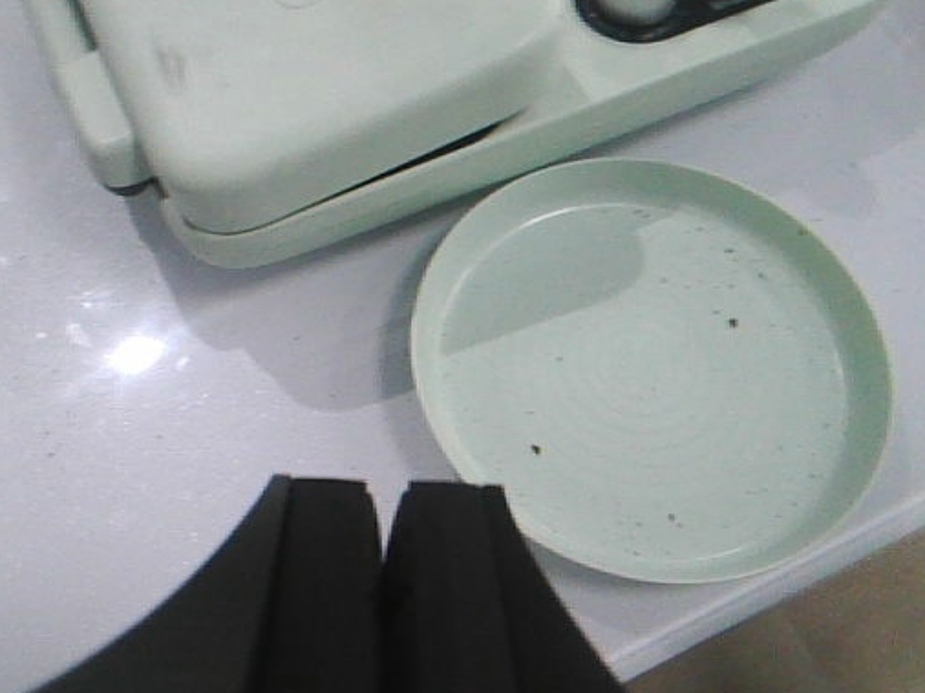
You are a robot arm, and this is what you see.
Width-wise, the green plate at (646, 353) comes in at 18.5 cm.
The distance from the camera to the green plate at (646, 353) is 37.1 cm.
